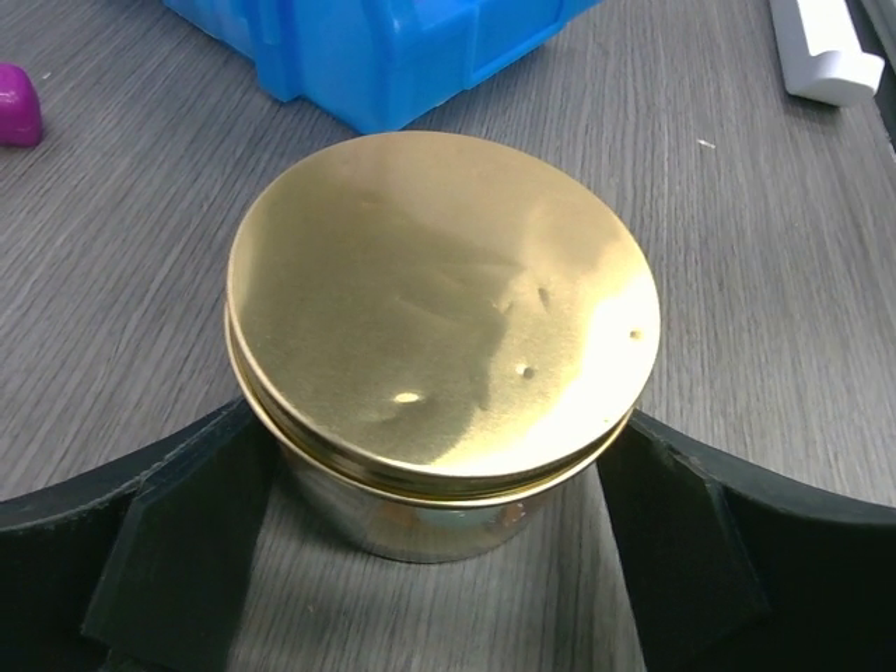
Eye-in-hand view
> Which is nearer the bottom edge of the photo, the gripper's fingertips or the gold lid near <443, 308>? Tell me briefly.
The gripper's fingertips are closer to the bottom edge than the gold lid near <443, 308>.
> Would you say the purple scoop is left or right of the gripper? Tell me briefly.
Left for the purple scoop.
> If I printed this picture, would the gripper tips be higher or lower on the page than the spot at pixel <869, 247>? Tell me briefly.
The gripper tips are lower in the picture.
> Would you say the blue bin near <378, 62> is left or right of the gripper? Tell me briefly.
Left for the blue bin.
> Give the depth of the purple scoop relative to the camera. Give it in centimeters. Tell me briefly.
19.1 cm, roughly.
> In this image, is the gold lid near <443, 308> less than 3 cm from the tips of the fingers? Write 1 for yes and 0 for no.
0
